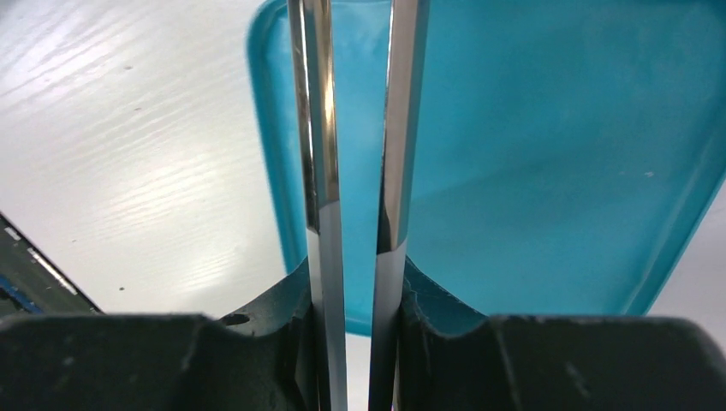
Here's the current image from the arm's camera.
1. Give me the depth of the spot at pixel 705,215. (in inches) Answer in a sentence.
From where the picture was taken, the spot at pixel 705,215 is about 6.2 in away.
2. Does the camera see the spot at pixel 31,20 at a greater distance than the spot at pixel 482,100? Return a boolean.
True
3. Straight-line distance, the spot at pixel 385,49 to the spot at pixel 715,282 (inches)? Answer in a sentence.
The spot at pixel 385,49 and the spot at pixel 715,282 sit about 7.4 in from each other.
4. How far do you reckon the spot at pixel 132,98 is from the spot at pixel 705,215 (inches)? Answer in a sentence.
The straight-line distance between the spot at pixel 132,98 and the spot at pixel 705,215 is 10.7 in.
